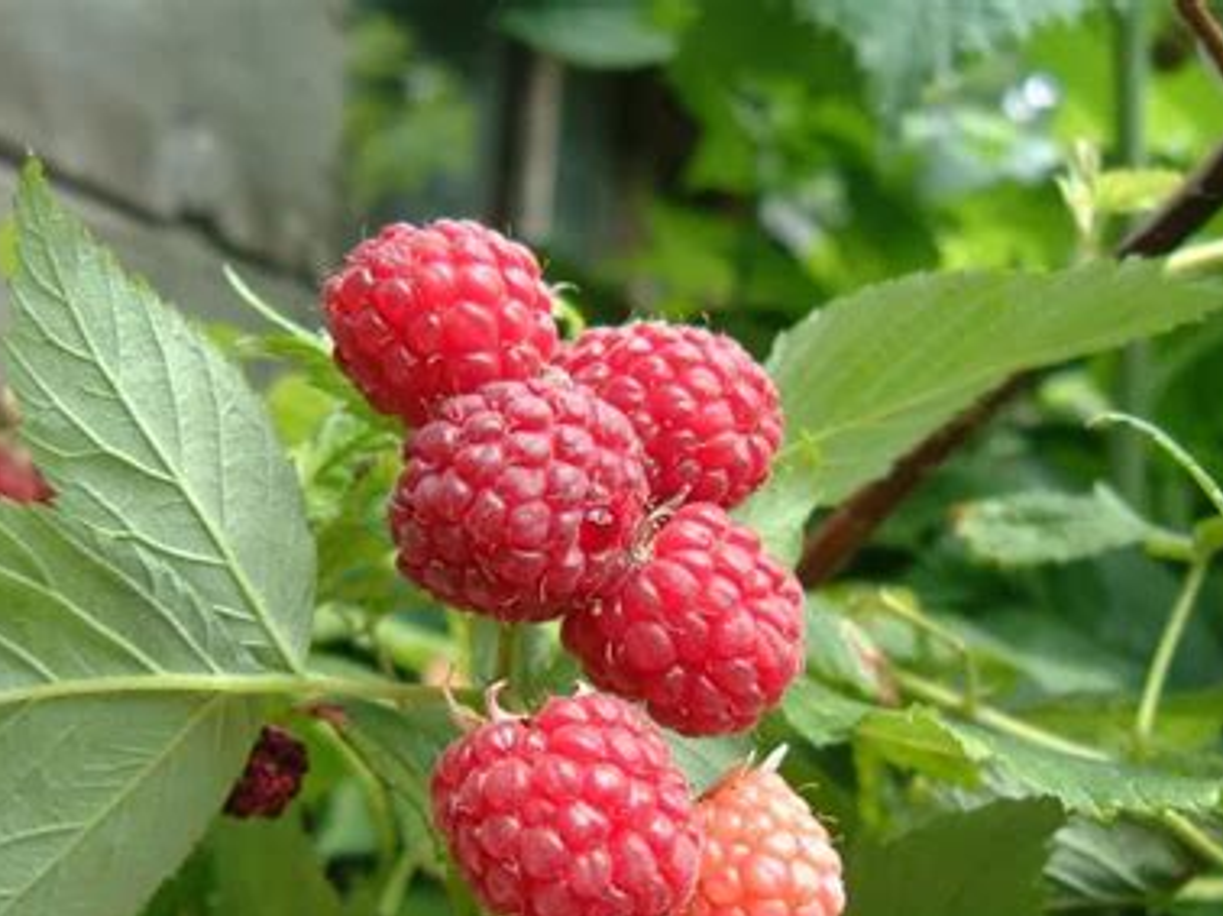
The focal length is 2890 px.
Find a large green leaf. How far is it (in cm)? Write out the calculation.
Location: (153, 428)
Edges: (17, 195), (302, 655)
Size in pixels = √((302 − 17)² + (655 − 195)²) = 541 px
Physical size ≈ 4.5 cm
Distance = focal length × physical size ÷ size in pixels = 2890 × 4.5 ÷ 541 = 24.0 cm
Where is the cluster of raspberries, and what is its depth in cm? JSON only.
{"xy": [622, 597], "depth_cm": 22.7}
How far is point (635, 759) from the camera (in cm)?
21.9
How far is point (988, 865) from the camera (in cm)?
27.1
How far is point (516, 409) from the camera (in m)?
0.225
